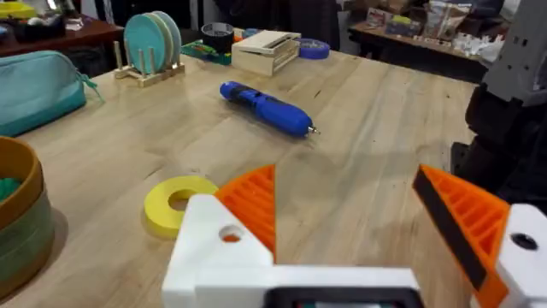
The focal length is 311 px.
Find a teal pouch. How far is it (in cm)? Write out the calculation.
Pixel: (39, 86)
Opposite edges: (37, 51), (50, 121)
Span in the image = √((50 - 37)² + (121 - 51)²) = 71 px
True span ≈ 11.2 cm
Depth = focal length · true span / span in the image = 311 · 11.2 / 71 = 49.1 cm
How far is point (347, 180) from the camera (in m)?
0.45
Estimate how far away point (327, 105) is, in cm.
63.9
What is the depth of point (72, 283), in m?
0.29
